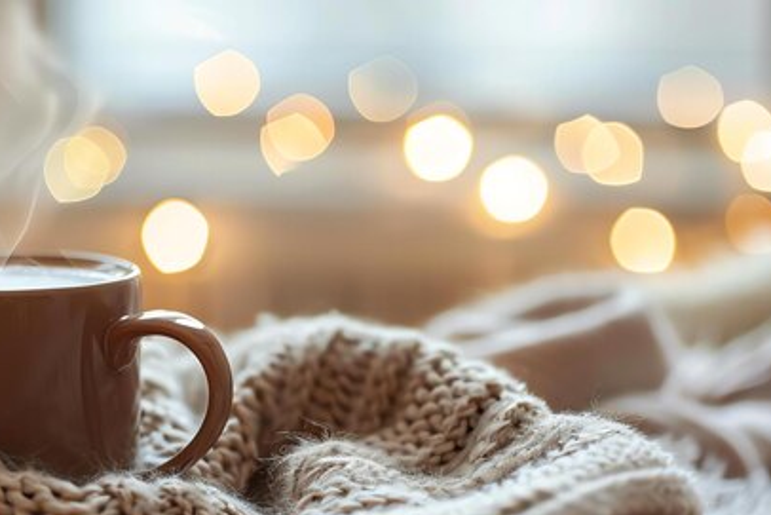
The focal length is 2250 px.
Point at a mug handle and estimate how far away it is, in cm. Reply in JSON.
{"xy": [204, 354], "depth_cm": 69.8}
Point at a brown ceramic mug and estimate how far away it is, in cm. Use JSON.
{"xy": [31, 352], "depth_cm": 68.1}
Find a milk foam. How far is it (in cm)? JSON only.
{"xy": [0, 276], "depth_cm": 71.7}
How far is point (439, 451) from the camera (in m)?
0.73
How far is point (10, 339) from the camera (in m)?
0.68
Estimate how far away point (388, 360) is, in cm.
76.1
